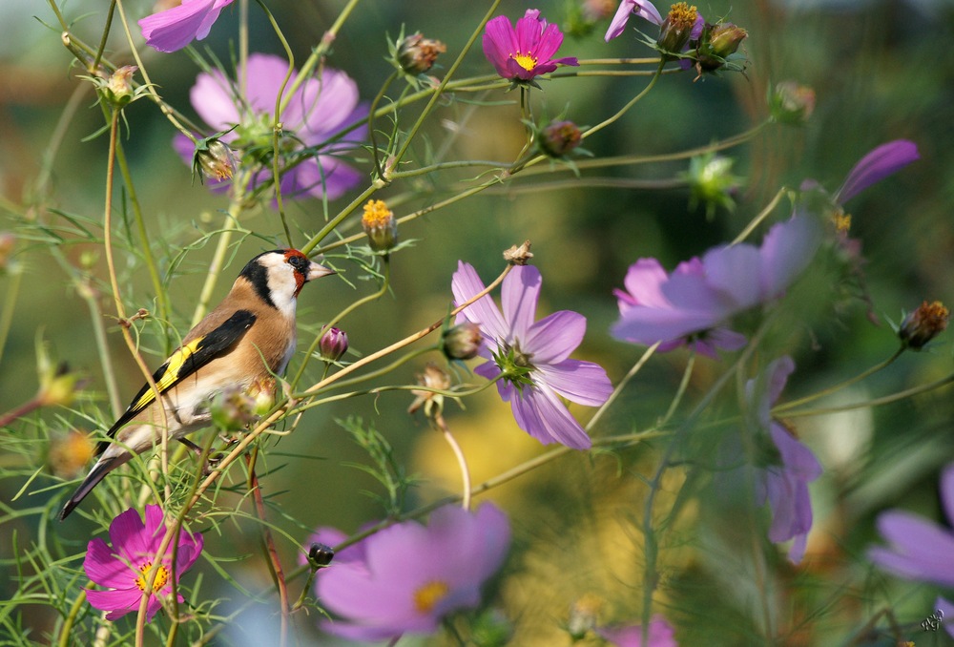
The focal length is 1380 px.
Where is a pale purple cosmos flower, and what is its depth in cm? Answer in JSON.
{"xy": [713, 288], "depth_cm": 35.6}
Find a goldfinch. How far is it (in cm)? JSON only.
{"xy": [214, 360], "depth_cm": 54.7}
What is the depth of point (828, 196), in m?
0.327
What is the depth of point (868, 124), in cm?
32.7
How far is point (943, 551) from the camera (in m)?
0.302
